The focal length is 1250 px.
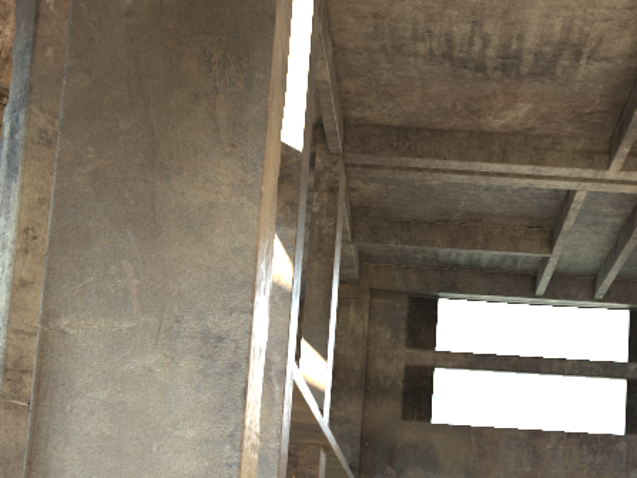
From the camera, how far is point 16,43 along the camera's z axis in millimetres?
8410

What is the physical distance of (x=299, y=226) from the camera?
14.1 metres

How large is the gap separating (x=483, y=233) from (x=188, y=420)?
68.4 feet

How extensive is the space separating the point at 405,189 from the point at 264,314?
18191 mm

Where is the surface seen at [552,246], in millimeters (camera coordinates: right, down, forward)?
(4945, 133, 26511)

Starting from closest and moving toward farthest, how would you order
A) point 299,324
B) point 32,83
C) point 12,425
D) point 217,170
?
point 217,170 < point 12,425 < point 32,83 < point 299,324

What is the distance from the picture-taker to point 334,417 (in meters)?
29.7

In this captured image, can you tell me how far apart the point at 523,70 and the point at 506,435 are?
12.7 m

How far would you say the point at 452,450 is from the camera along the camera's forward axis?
97.1 ft

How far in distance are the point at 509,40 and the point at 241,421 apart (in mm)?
12818

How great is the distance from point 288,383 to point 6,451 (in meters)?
6.25

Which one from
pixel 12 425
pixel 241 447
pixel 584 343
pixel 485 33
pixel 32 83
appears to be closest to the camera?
pixel 241 447

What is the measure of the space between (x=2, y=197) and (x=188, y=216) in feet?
6.26

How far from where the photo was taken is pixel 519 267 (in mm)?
29831

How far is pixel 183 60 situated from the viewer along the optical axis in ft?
22.8

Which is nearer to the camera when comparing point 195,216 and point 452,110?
point 195,216

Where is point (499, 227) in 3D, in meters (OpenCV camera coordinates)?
(3.85, -0.25, 26.80)

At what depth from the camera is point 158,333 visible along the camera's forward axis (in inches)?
257

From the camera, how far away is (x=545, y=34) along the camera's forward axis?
707 inches

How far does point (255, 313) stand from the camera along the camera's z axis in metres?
6.62

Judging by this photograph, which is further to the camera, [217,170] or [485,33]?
[485,33]

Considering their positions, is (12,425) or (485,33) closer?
(12,425)

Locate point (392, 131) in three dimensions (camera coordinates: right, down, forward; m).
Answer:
(1.28, -1.79, 21.81)
